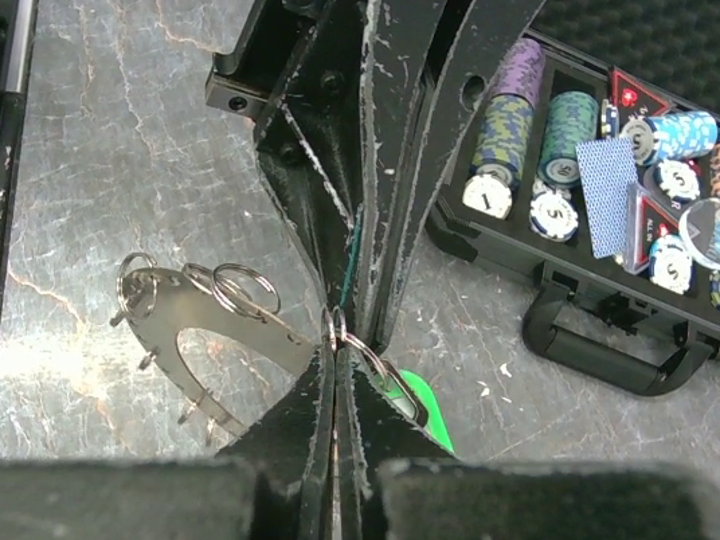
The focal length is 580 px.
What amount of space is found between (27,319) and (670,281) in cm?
45.8

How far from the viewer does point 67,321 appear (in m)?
0.37

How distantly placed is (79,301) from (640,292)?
0.39m

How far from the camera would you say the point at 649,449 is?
44.6cm

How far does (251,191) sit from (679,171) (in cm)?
34.3

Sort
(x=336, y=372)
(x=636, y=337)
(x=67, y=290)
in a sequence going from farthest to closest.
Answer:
(x=636, y=337), (x=67, y=290), (x=336, y=372)

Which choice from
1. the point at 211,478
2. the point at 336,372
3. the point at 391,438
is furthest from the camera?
the point at 336,372

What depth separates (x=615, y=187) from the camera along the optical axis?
45.2 centimetres

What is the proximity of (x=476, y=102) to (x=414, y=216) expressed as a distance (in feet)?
0.12

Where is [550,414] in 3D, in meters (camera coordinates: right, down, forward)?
(0.142, 0.108, 0.435)

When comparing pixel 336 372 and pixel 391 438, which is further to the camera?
pixel 336 372

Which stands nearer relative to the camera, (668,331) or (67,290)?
(67,290)

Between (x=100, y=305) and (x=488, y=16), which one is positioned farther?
(x=100, y=305)

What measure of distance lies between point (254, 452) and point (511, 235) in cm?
36.3

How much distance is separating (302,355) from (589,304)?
0.22 metres

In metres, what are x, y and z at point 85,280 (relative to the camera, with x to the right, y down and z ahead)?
(-0.185, 0.007, 0.385)

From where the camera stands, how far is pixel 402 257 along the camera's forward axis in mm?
160

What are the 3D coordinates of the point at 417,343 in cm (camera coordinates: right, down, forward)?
(4.2, 5.4, 43.0)

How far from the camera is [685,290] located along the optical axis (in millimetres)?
452

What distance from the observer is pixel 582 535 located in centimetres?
3.1

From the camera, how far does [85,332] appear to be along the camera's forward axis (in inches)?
14.62

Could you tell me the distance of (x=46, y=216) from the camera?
395mm

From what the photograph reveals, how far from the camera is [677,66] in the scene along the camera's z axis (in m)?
0.54
